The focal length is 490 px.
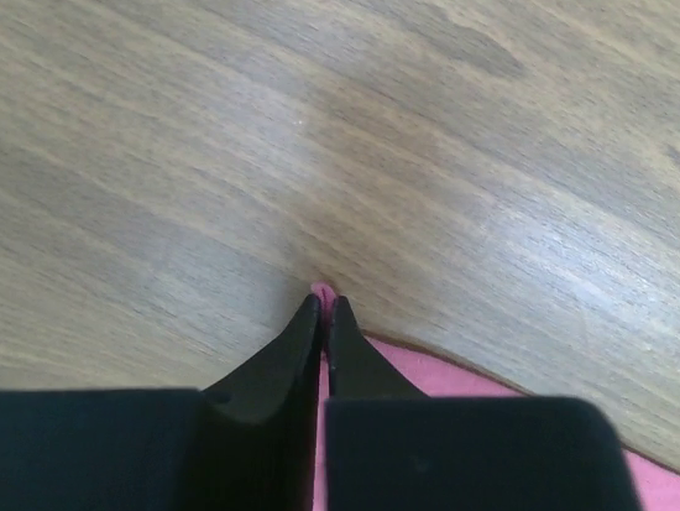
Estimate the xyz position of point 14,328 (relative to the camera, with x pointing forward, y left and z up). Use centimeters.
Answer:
(15.9, 10.7, -2.4)

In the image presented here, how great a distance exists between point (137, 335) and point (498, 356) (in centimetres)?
11.7

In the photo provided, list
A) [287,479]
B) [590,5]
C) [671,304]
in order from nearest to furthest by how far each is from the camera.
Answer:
[287,479]
[590,5]
[671,304]

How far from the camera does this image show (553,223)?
0.144 meters

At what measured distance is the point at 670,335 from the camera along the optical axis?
0.152m

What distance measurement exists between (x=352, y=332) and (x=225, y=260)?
57mm

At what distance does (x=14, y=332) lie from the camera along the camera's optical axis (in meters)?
0.159

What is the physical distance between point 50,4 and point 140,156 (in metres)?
0.047

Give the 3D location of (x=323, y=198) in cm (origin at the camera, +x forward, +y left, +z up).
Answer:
(14.4, 0.5, 1.7)

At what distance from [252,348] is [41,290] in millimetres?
70

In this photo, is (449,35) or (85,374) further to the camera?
(85,374)

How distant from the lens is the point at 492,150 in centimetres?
13.9

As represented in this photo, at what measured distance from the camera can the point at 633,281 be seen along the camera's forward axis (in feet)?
0.484

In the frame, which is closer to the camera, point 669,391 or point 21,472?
point 21,472

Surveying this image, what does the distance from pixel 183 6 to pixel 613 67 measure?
0.121m

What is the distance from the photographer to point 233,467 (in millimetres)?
48

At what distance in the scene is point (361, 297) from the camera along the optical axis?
152 mm

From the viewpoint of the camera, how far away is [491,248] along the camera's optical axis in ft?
0.481

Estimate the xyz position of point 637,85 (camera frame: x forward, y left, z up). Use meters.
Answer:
(0.133, -0.084, 0.048)

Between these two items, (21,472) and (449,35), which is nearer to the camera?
(21,472)

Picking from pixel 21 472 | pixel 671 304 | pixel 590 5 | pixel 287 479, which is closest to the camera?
pixel 21 472

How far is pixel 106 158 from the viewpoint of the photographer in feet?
0.470

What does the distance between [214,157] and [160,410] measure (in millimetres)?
119
